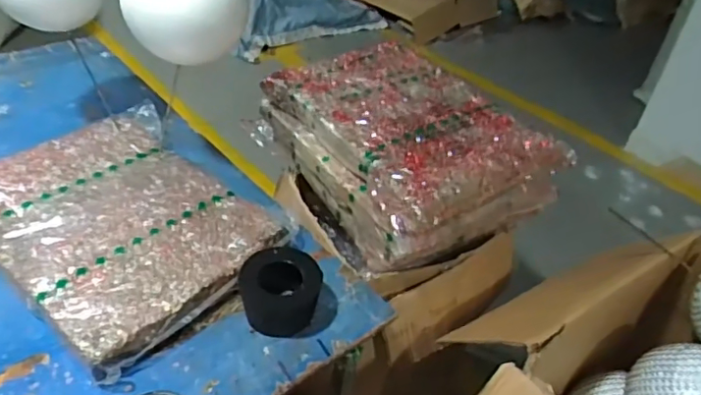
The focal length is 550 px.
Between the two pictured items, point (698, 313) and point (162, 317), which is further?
point (698, 313)

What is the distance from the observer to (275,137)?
4.032ft

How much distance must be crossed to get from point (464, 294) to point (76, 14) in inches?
36.02

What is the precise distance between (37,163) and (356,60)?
2.286 feet

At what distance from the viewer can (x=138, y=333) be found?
73.1 centimetres

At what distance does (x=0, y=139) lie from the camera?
1151mm

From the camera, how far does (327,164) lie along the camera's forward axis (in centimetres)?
106.3

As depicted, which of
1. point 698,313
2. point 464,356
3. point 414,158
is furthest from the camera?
point 464,356

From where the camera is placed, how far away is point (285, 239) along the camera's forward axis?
35.42 inches

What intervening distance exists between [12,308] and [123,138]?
0.39m

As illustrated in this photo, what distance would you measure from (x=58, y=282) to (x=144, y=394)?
0.22 m

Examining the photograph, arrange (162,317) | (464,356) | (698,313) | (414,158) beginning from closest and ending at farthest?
(162,317)
(414,158)
(698,313)
(464,356)

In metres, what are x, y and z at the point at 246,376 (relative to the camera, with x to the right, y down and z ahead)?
(-0.141, 0.244, 0.752)

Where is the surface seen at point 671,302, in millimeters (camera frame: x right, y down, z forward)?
(757, 247, 1303)

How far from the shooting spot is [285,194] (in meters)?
1.20

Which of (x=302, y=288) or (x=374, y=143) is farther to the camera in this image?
(x=374, y=143)

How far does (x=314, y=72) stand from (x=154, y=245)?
0.56 metres

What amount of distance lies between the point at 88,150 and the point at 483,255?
785mm

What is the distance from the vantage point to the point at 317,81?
119.6 cm

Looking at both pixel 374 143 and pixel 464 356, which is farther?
pixel 464 356

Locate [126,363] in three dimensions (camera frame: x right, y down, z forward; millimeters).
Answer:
(-302, 223, 744)

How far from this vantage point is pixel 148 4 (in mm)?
861

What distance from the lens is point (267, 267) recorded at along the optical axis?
0.79 metres
